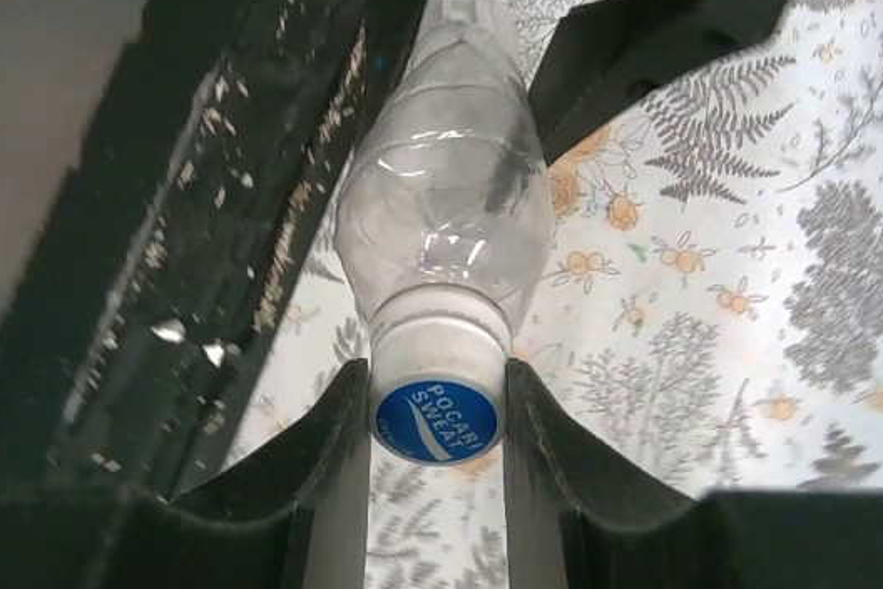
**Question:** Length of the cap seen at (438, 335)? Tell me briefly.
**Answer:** Somewhere around 0.038 meters.

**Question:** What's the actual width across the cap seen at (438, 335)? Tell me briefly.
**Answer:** About 0.027 meters, judging by the image.

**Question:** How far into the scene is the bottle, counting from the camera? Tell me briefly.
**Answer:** 0.155 meters from the camera.

